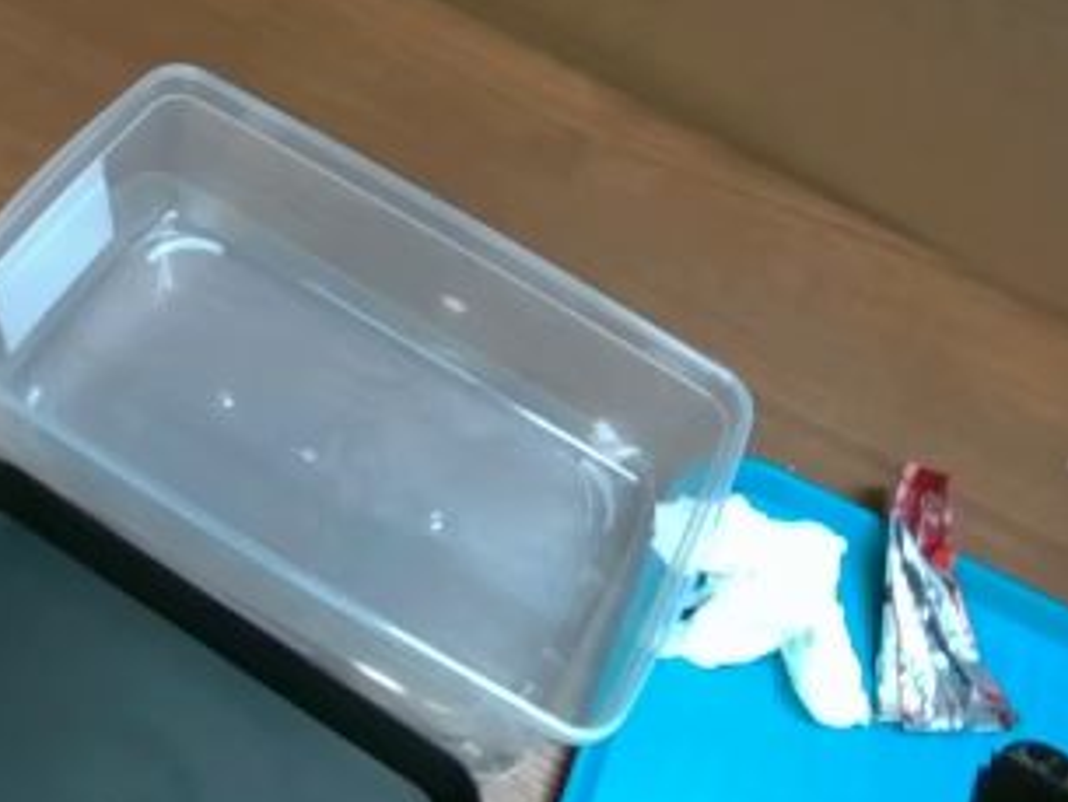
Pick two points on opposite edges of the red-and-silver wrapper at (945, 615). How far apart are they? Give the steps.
Physical span ≈ 12.5 cm
Edges: (945, 474), (945, 730)
Span in the image = 730 - 474 = 256 px
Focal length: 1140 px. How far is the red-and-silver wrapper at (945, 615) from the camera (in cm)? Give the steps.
Distance = focal length · physical span / span in the image = 1140 · 12.5 / 256 = 55.7 cm
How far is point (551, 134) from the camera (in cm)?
68.8
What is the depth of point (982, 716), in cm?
55.7
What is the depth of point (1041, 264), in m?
0.689
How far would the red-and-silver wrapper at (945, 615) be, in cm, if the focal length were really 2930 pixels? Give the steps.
Distance = focal length · physical span / span in the image = 2930 · 12.5 / 256 = 143.1 cm
